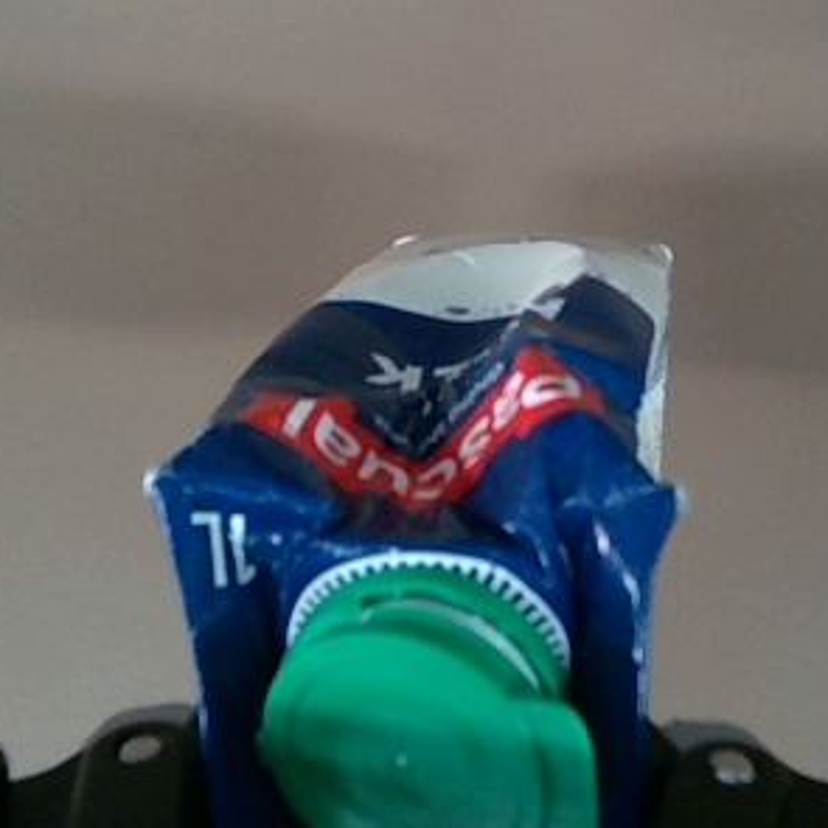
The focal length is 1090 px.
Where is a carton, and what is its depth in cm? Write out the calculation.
Position in the image: (439, 489)
Opposite edges: (181, 589), (652, 589)
Size in pixels = 652 - 181 = 471 px
True size ~ 4.9 cm
Depth = focal length * true size / size in pixels = 1090 * 4.9 / 471 = 11.3 cm
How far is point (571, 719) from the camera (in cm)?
9.8
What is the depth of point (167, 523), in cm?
11.4
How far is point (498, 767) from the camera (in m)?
0.097
